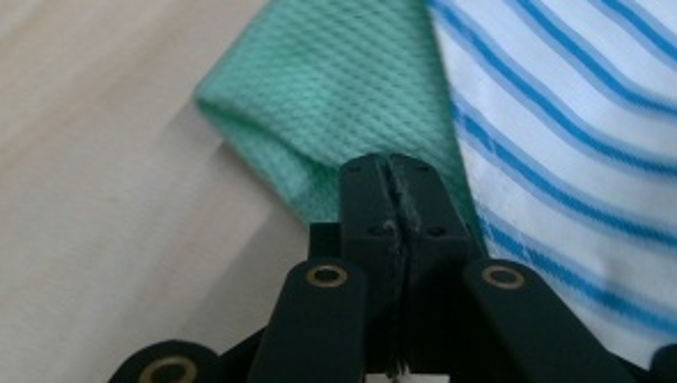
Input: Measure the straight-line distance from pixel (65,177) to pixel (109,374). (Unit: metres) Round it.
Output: 0.05 metres
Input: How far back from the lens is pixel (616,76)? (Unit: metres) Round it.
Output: 0.11 metres
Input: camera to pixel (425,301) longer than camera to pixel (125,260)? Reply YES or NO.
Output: NO
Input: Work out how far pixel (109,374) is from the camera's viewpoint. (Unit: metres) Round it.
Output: 0.11 metres
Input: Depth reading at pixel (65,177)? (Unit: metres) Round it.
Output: 0.12 metres
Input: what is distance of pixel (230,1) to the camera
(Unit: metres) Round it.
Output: 0.13 metres
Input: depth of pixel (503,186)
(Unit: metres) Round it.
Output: 0.10 metres
